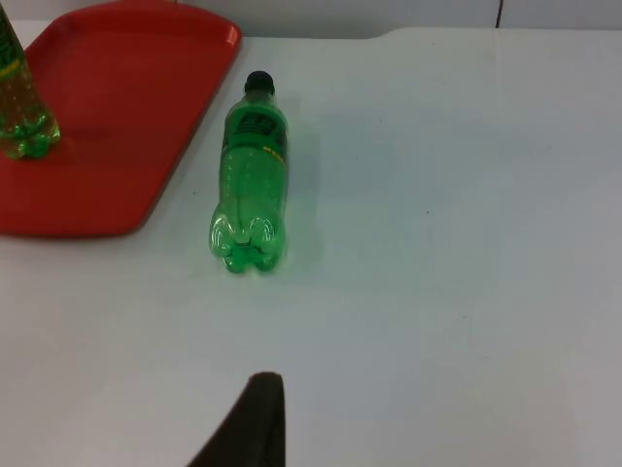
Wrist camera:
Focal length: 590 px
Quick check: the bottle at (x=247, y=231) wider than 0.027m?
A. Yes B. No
A

